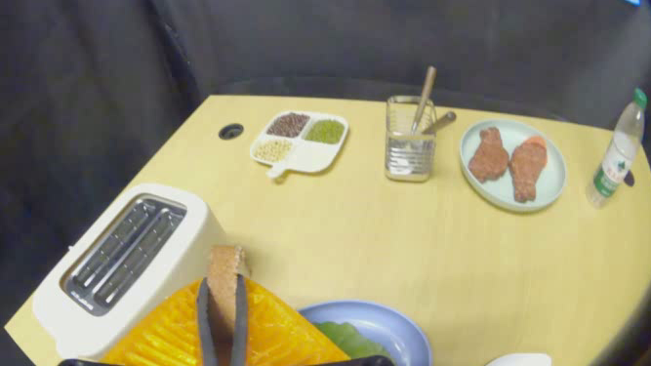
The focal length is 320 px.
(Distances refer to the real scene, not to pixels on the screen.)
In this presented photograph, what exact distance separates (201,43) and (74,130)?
42.6 cm

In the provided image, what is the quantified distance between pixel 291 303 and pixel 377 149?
32.4 centimetres

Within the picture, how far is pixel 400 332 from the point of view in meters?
0.319

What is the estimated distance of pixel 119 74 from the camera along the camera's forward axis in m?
0.632

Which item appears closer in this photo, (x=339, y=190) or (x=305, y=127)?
(x=339, y=190)

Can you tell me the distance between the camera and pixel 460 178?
489mm

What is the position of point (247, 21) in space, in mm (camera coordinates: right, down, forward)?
(-167, -454, 678)

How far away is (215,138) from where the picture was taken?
0.636 meters

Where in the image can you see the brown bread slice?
(226, 274)

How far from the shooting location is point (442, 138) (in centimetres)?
55.8

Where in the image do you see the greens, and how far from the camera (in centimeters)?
(350, 340), 31.0 centimeters

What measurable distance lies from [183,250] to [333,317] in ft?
0.624

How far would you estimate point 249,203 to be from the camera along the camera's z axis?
0.493 m

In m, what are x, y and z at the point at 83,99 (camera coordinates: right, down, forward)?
(-0.552, -0.225, 0.564)

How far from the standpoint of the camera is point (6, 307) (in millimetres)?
407

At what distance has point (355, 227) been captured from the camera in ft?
1.475

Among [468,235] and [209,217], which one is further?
[468,235]

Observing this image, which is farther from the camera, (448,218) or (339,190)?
(339,190)

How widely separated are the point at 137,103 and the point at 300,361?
836mm
